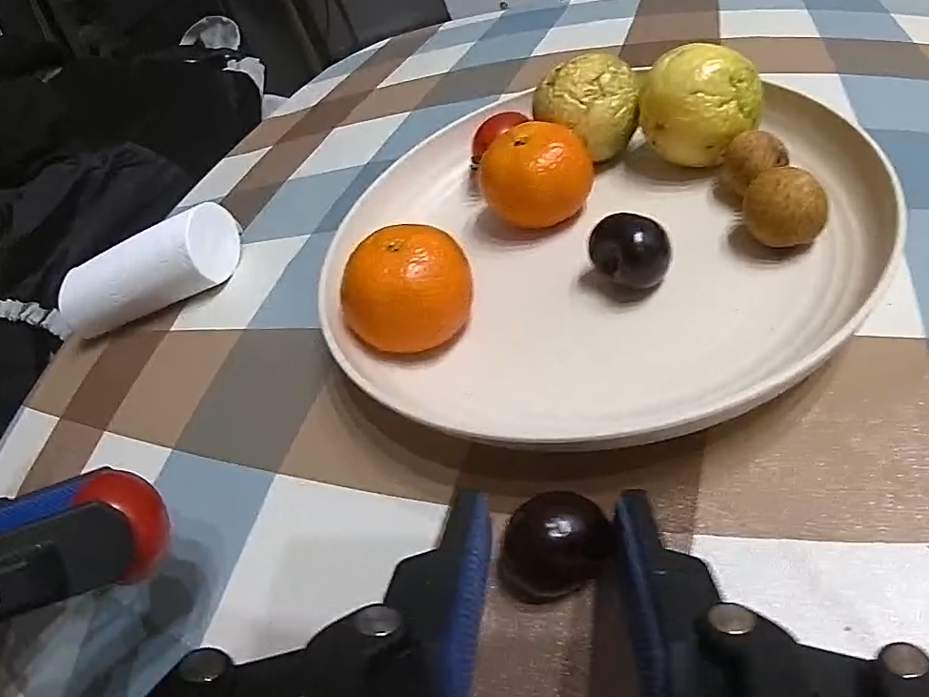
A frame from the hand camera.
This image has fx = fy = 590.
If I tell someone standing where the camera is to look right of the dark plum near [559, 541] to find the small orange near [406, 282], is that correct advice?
no
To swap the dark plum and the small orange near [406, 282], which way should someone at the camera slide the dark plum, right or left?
left
